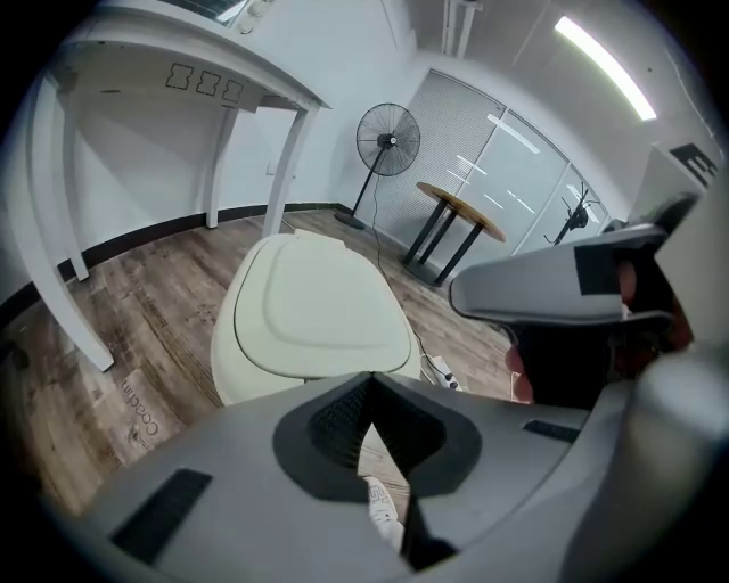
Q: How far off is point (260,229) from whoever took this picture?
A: Approx. 1.00 metres
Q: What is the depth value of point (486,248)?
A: Approx. 2.02 metres
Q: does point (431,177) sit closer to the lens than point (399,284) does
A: Nope
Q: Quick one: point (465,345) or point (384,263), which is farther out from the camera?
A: Point (384,263)
